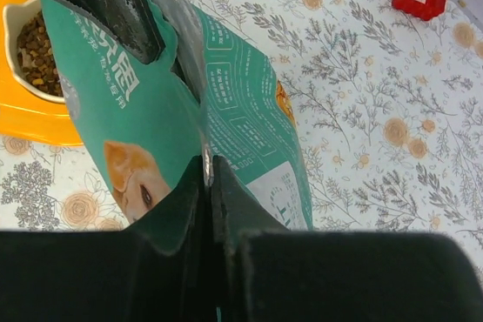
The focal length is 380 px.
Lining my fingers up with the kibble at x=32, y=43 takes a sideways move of 19.3 cm to the left.
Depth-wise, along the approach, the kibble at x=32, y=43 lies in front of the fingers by 24.0 cm.
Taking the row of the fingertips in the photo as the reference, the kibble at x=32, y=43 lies above it.
